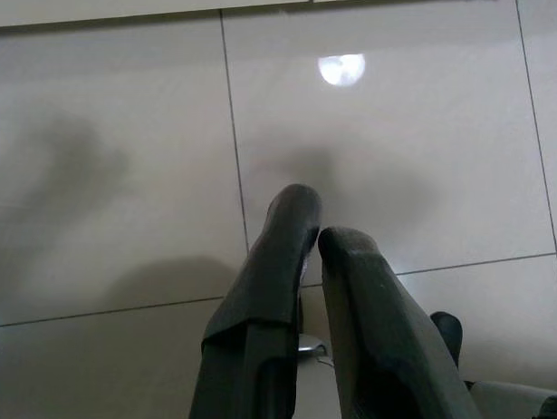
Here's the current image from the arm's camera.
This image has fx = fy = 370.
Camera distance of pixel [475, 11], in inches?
The camera is 27.0 inches from pixel [475, 11].

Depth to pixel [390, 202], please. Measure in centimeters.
Estimated at 66.3 centimeters.

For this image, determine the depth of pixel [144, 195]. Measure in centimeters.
I'd estimate 65.0 centimeters.

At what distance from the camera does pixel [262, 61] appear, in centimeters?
Somewhere near 66.6 centimeters.

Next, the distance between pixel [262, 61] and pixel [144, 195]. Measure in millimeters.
It's about 324 millimeters.

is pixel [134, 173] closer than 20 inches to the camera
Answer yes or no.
No.

